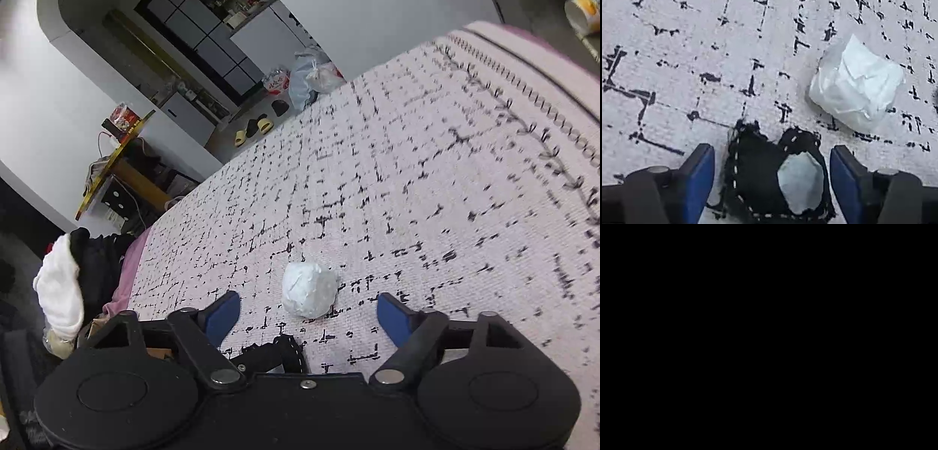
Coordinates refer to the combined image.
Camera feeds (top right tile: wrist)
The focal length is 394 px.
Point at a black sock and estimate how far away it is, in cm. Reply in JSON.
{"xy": [763, 215], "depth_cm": 14.4}
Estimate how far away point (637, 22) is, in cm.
18.4
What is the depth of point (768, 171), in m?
0.150
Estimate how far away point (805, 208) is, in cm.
14.8
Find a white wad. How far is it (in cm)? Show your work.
Location: (857, 84)
Endpoints: (819, 61), (888, 107)
Apparent size = sqrt((888 - 819)^2 + (107 - 61)^2) = 83 px
Physical size: about 4.3 cm
Distance = focal length * physical size / apparent size = 394 * 4.3 / 83 = 20.4 cm
